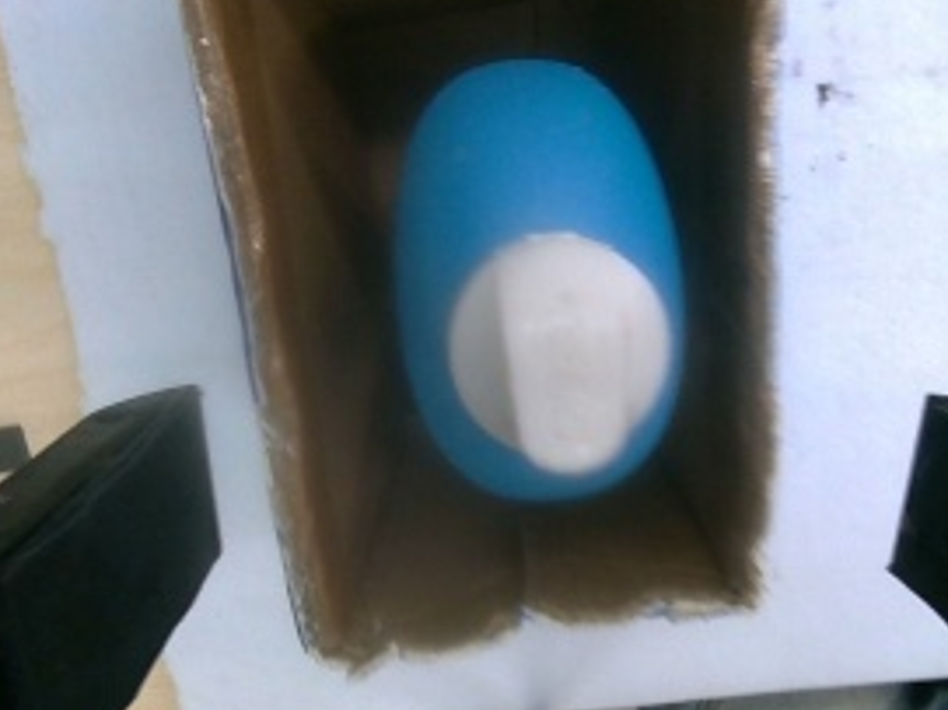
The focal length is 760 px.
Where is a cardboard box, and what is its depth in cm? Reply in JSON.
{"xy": [425, 561], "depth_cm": 19.0}
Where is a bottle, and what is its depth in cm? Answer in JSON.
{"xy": [536, 187], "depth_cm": 13.7}
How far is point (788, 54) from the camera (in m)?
0.275
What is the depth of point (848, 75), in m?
0.277
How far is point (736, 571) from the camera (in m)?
0.154
